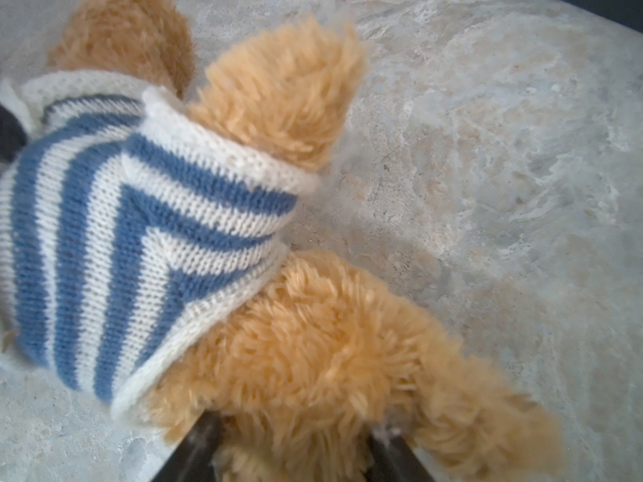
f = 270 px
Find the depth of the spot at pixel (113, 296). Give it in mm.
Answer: 70
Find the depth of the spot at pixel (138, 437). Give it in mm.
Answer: 160
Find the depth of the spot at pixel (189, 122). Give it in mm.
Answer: 67
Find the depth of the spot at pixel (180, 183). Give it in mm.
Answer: 68
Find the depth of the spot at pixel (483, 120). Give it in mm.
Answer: 222
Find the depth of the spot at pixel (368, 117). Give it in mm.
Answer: 226
